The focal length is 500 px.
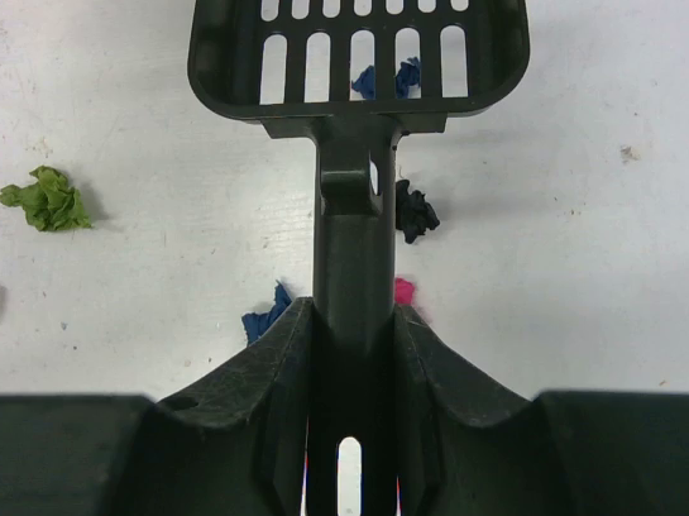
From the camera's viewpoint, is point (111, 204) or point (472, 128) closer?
point (472, 128)

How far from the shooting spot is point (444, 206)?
320 mm

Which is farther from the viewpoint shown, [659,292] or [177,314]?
[177,314]

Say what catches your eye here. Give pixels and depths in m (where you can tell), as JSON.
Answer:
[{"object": "black scrap", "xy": [415, 210], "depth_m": 0.290}, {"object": "black slotted scoop", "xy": [358, 36]}]

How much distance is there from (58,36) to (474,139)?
30.3 centimetres

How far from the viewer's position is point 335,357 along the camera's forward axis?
12.3 centimetres

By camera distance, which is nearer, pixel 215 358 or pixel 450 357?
pixel 450 357

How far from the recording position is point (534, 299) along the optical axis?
31.2cm

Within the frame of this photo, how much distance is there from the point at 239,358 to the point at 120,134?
0.305 meters

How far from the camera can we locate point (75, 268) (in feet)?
1.161

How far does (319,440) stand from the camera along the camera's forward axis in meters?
0.118

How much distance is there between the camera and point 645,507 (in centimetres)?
3.0

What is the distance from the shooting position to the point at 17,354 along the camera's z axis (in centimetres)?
35.9

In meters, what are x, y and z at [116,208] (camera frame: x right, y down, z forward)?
(-0.158, -0.035, 0.350)

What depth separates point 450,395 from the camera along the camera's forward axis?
0.079m

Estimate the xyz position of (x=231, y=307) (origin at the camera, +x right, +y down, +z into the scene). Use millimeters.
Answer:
(-75, 33, 338)

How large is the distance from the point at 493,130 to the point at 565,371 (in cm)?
16.0

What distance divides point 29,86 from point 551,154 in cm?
36.6
